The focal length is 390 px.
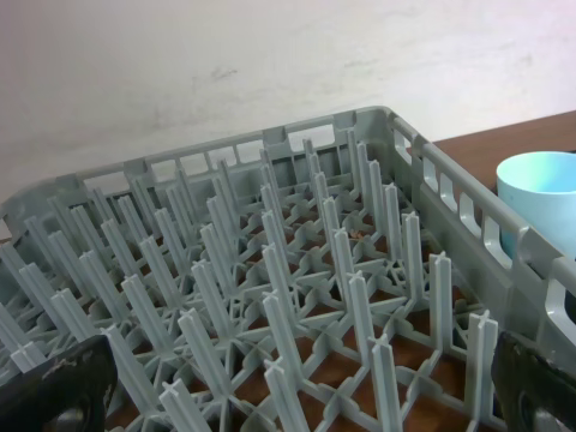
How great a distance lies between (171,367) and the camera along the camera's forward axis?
0.319 m

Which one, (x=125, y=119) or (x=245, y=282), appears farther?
(x=125, y=119)

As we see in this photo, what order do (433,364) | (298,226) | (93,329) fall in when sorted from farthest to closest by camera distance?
(298,226) → (93,329) → (433,364)

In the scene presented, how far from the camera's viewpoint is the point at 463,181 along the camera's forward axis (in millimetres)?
296

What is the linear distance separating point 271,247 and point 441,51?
431 millimetres

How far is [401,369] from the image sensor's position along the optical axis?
0.270 metres

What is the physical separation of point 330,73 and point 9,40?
0.441m

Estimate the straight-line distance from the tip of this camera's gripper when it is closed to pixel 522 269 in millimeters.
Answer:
201

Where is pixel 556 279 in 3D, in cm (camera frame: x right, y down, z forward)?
(14.7, 3.4, 20.4)

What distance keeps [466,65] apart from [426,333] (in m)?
0.451

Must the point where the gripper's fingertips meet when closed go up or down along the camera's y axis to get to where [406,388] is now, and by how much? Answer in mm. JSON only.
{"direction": "down", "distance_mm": 83}

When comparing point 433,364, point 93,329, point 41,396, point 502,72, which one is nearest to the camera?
point 41,396

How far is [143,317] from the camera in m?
0.314

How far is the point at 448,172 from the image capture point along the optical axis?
32.0 cm

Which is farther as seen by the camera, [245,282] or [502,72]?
[502,72]

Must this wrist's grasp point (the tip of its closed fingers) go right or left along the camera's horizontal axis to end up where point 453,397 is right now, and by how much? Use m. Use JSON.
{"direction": "right", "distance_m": 0.100}

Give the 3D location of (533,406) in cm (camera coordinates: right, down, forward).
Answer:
(5.1, 4.0, 7.8)

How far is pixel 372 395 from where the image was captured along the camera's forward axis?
262 mm

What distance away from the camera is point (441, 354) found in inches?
10.60

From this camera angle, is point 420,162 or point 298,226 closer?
point 420,162

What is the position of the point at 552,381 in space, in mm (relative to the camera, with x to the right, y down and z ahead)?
(50, 31, 71)

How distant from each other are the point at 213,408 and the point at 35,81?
0.533 metres

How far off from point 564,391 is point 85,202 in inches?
22.85

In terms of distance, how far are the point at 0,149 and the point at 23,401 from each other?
677 millimetres

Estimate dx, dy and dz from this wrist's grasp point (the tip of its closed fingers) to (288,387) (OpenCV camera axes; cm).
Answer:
(-0.3, 5.3, 10.2)

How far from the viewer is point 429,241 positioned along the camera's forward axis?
382 millimetres

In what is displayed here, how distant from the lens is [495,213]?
257 millimetres
